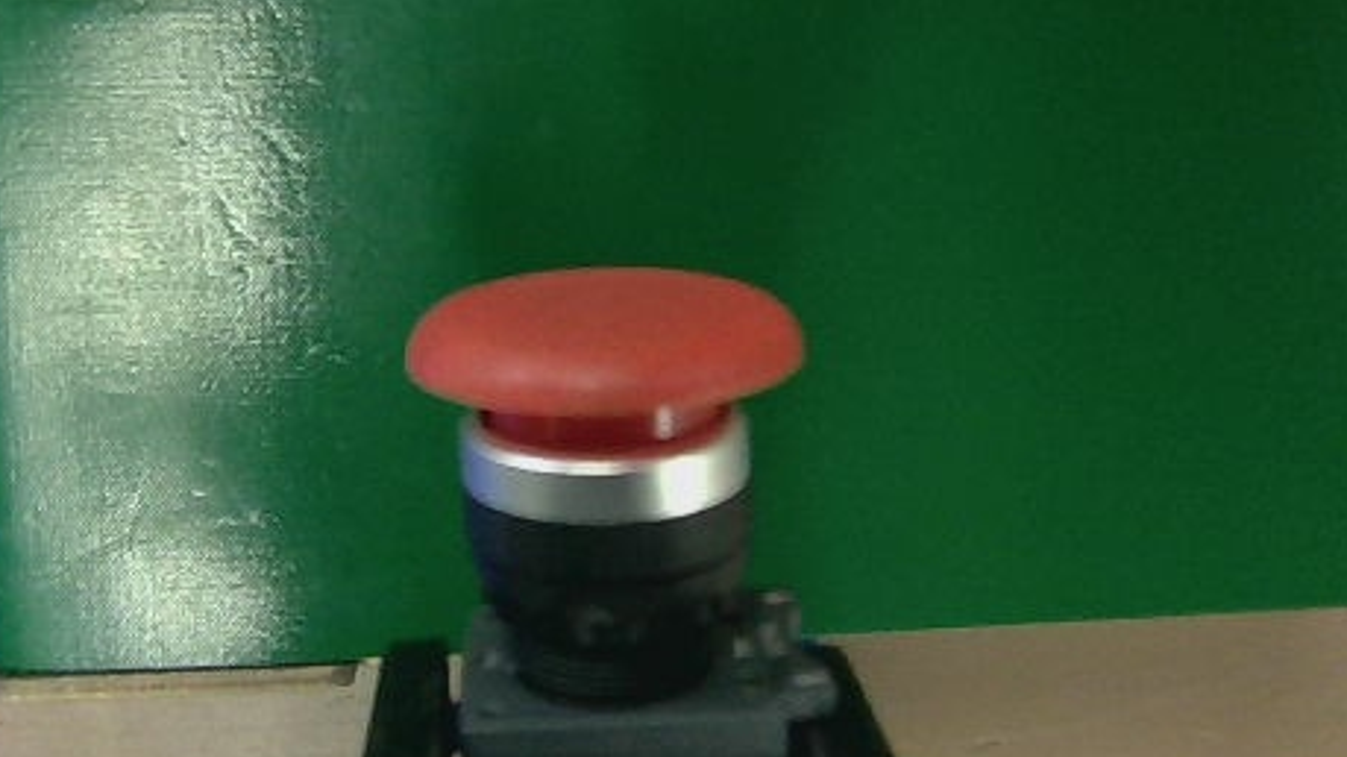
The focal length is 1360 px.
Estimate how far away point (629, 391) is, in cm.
13.9
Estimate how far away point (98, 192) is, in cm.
26.3
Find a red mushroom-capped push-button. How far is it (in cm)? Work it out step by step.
Location: (573, 359)
Edge pixels: (409, 360), (799, 360)
Span in the image = 799 − 409 = 390 px
Real span ≈ 4.3 cm
Distance = focal length × real span / span in the image = 1360 × 4.3 / 390 = 15.0 cm
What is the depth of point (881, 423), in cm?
27.7
